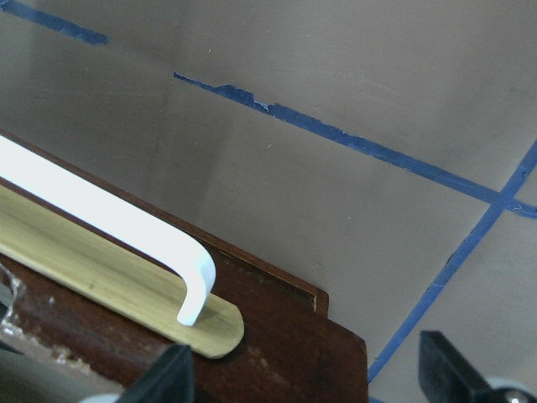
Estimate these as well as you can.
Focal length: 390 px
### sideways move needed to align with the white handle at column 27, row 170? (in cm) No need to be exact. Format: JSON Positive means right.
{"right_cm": -11}

